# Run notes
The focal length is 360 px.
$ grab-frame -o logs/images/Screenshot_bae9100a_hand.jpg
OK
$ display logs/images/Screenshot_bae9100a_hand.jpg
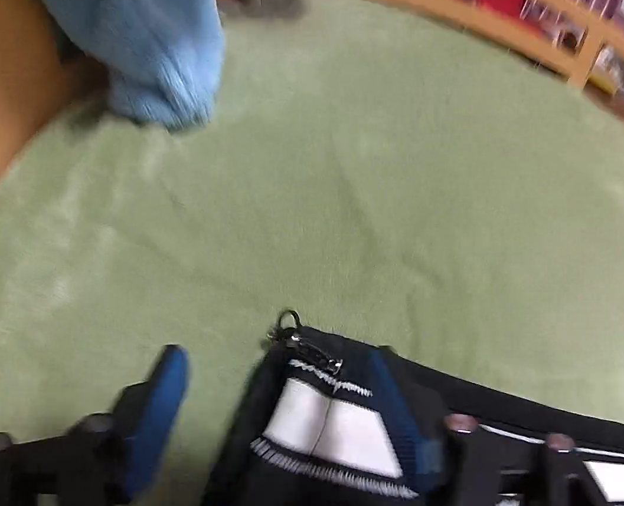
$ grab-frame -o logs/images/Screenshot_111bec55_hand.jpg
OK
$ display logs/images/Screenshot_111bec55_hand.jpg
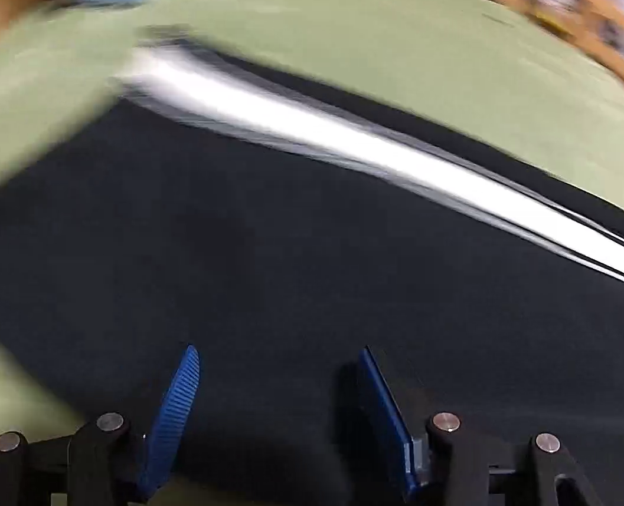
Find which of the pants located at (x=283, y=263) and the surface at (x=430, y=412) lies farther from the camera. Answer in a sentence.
For the pants located at (x=283, y=263) versus the surface at (x=430, y=412), the deeper object is the pants located at (x=283, y=263).
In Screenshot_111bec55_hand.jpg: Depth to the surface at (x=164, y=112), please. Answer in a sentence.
The surface at (x=164, y=112) lies at roughly 8.0 inches from the camera.
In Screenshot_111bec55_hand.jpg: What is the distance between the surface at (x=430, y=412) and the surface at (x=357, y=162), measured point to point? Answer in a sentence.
Measured in 3D, the distance from the surface at (x=430, y=412) to the surface at (x=357, y=162) is 6.0 inches.
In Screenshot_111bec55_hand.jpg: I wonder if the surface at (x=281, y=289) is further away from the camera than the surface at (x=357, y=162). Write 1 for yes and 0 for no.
0
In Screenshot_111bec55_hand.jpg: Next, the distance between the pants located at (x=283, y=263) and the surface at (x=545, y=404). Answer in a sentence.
distance from the pants located at (x=283, y=263) to the surface at (x=545, y=404) is roughly 5.3 inches
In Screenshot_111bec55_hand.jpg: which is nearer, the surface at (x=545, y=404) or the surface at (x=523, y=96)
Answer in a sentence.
Measured from the camera, the closer of the surface at (x=545, y=404) and the surface at (x=523, y=96) is the surface at (x=545, y=404).
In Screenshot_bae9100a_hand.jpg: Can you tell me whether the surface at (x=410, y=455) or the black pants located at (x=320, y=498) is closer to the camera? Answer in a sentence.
When the surface at (x=410, y=455) and the black pants located at (x=320, y=498) are compared by distance to the camera, the closer is the surface at (x=410, y=455).
